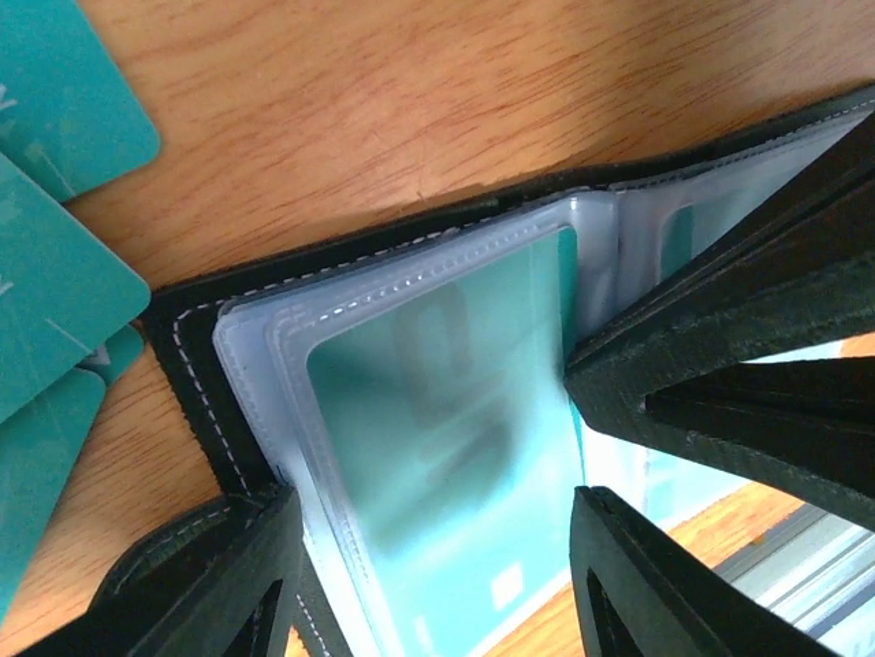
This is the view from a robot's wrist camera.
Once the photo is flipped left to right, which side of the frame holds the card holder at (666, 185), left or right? Left.
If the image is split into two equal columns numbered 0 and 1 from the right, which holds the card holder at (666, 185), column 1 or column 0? Column 0.
